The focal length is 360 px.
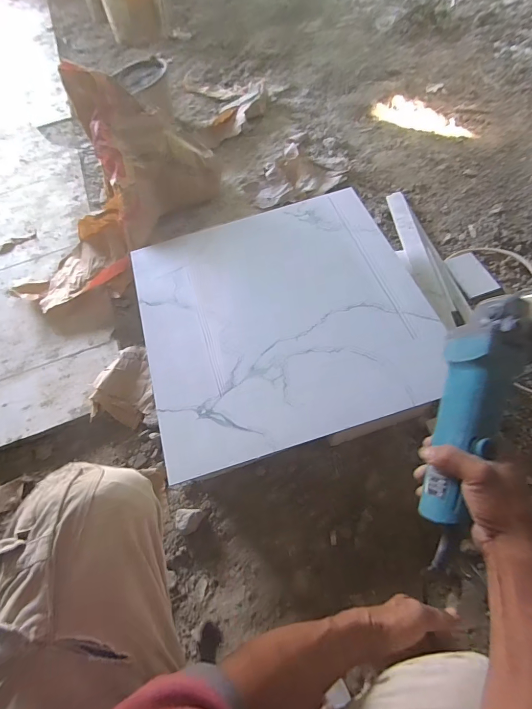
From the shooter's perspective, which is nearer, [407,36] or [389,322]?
[389,322]

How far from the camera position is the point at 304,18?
193.2cm

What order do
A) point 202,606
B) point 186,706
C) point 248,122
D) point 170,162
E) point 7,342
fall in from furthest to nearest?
point 248,122 > point 170,162 > point 7,342 > point 202,606 > point 186,706

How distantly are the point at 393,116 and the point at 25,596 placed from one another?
1.686 m

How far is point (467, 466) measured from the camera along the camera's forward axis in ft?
1.134

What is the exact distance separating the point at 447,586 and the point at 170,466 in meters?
0.531

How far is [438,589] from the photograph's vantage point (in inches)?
24.19

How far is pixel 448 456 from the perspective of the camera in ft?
1.175

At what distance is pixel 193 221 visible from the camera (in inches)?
44.69

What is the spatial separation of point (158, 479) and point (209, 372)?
24.8cm

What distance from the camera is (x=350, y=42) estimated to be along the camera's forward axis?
1.774 meters

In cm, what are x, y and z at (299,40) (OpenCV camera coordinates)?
(16.4, -155.4, 182.0)

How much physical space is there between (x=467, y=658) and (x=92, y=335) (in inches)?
35.77

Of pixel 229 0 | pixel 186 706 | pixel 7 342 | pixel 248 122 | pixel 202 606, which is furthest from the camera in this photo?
pixel 229 0

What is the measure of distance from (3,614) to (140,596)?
4.45 inches

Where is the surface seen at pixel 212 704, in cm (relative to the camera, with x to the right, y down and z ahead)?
(-3.9, 25.8, 25.2)

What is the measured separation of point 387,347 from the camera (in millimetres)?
722

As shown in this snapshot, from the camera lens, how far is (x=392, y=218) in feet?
3.477

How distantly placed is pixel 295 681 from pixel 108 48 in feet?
8.581

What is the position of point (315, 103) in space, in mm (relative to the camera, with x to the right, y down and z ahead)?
(198, -1007, 1475)

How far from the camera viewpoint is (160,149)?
101.8cm

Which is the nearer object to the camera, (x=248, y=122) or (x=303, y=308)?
(x=303, y=308)

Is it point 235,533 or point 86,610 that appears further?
point 235,533
